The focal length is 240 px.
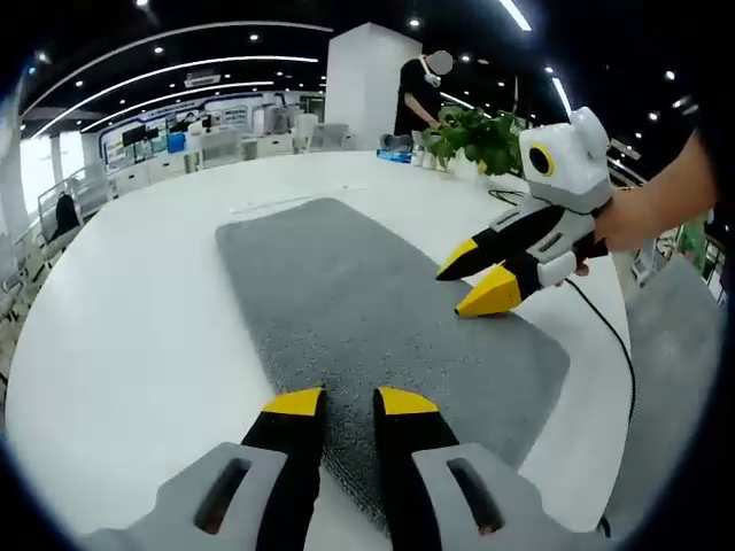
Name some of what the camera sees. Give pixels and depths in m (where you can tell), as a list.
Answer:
- person (419, 80)
- potted plant (484, 137): 0.604 m
- black cable (616, 334)
- grey towel (368, 309): 0.172 m
- white table (138, 333)
- white pillar (368, 80): 2.339 m

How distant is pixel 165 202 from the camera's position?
42.1 cm

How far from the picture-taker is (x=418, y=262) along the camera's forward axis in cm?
22.7

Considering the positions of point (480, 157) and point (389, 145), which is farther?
point (389, 145)

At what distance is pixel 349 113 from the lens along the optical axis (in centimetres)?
276.4

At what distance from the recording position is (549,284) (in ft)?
0.442

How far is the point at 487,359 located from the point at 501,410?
1.46 inches

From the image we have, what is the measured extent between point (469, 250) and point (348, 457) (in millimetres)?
185

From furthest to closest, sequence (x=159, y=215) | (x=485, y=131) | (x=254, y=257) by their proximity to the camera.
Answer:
1. (x=485, y=131)
2. (x=159, y=215)
3. (x=254, y=257)

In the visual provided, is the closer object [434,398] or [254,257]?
[434,398]

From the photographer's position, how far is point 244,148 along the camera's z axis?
208.1 centimetres

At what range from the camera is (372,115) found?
103.24 inches

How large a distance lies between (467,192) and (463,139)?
0.200 m

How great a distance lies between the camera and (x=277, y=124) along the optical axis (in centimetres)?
268.5

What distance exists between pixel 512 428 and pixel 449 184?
2.308ft

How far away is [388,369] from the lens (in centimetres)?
13.3

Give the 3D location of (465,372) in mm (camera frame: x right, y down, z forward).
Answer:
(64, 56, 130)

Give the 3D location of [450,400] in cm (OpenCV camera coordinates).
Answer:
(5.0, 6.6, 11.6)
